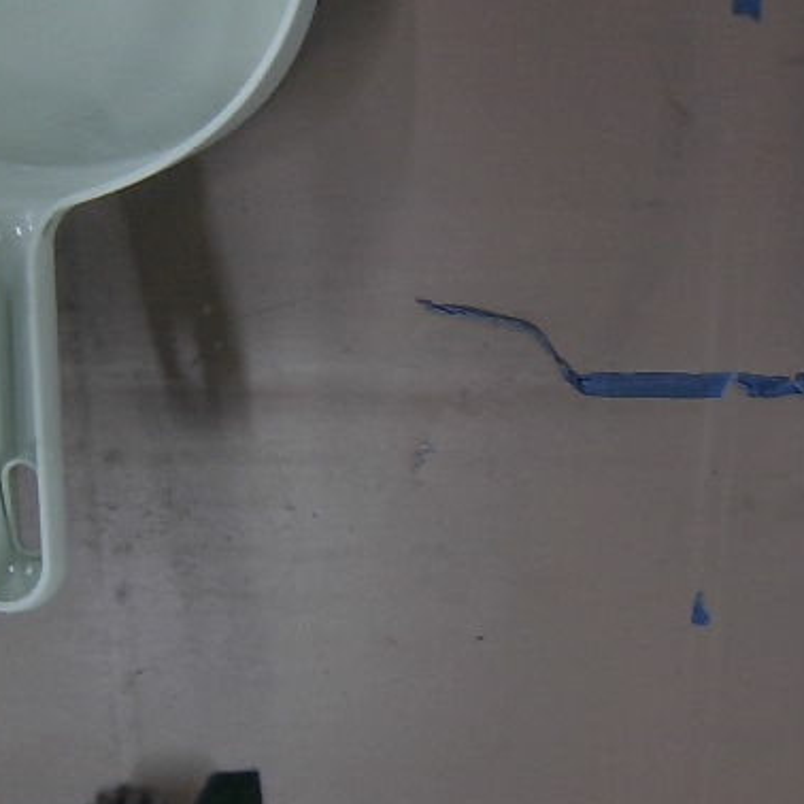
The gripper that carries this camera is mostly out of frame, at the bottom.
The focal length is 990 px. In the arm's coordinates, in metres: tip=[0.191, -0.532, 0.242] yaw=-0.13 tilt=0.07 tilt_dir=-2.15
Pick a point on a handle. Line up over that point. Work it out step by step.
Handle: pixel (3, 249)
Where the gripper would land: (535, 475)
Error right in the image ≈ -0.172 m
Error up in the image ≈ 0.092 m
Image right, in the arm's axes = (cos(yaw), sin(yaw)) = (cos(-0.13), sin(-0.13)) = (0.992, -0.130)
Image up, in the arm's axes = (-sin(yaw), cos(yaw)) = (0.130, 0.992)
Move = error right × image right + error up × image up = -0.172 × (0.992, -0.130) + 0.092 × (0.130, 0.992) = (-0.159, 0.114) m
Target = tip + move = (0.191, -0.532) + (-0.159, 0.114) = (0.032, -0.418) m
Length of the move = √((-0.159)² + 0.114²) = 0.196 m
Already lined up (within 0.02 m)? 0.196 ≥ 0.02, so no
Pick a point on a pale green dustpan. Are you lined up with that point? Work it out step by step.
Pale green dustpan: pixel (3, 75)
Where the gripper would land: (535, 475)
Error right in the image ≈ -0.195 m
Error up in the image ≈ 0.158 m
Image right, in the arm's axes = (cos(yaw), sin(yaw)) = (cos(-0.13), sin(-0.13)) = (0.992, -0.130)
Image up, in the arm's axes = (-sin(yaw), cos(yaw)) = (0.130, 0.992)
Move = error right × image right + error up × image up = -0.195 × (0.992, -0.130) + 0.158 × (0.130, 0.992) = (-0.173, 0.182) m
Target = tip + move = (0.191, -0.532) + (-0.173, 0.182) = (0.018, -0.350) m
Length of the move = √((-0.173)² + 0.182²) = 0.251 m
Lined up (within 0.02 m)? 0.251 ≥ 0.02, so no
